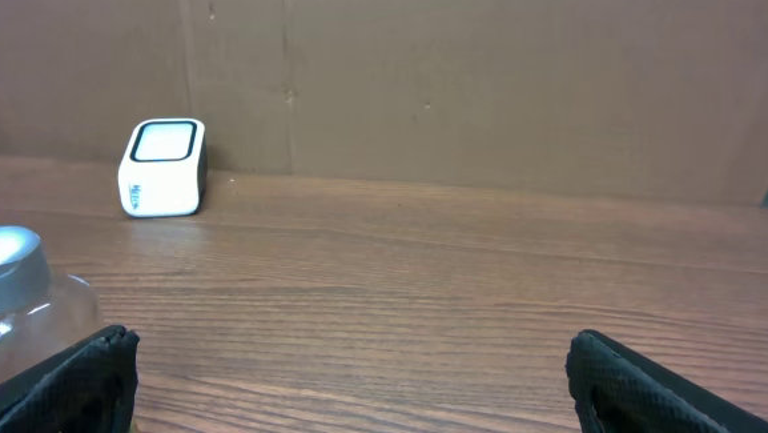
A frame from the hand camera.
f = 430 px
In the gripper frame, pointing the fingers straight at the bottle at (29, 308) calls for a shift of 139 mm left and 47 mm down.
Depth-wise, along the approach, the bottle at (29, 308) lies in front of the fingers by 69 mm.
